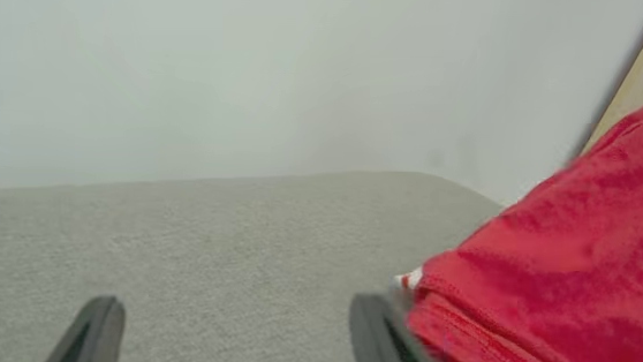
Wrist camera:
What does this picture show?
A red cloth item lies at the right on a grey, fabric-like surface in front of a pale wall, with two dark gripper fingertips at the bottom.

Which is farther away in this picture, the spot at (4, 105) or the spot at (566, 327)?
The spot at (4, 105).

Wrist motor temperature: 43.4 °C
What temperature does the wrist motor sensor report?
43.4 °C

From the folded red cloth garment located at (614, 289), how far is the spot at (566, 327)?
3.1 centimetres.

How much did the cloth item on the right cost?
The photo can't tell us its price.

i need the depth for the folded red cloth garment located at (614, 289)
27.6 centimetres.

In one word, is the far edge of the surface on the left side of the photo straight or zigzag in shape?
Straight

